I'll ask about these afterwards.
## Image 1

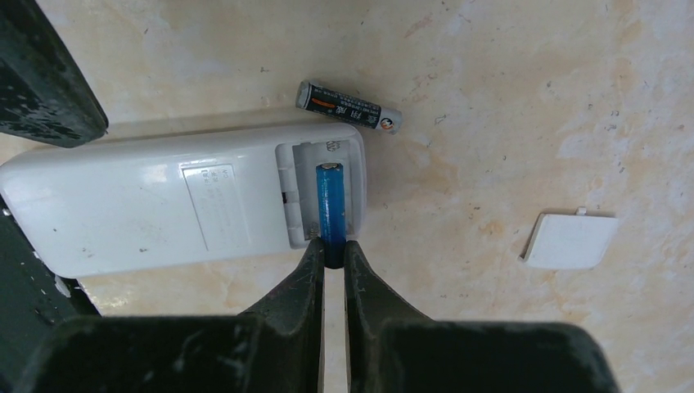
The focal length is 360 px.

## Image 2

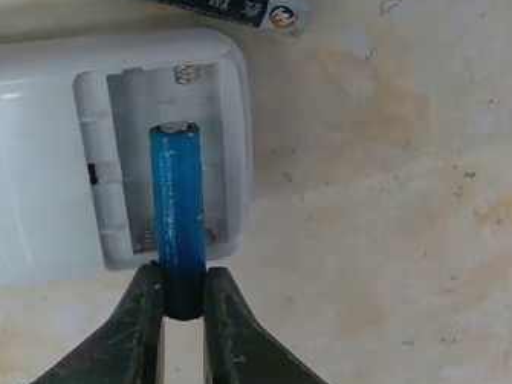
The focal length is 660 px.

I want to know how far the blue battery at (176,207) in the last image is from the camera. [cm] Maybe 13.2 centimetres.
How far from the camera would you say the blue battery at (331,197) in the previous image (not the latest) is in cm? Somewhere near 13.0 centimetres.
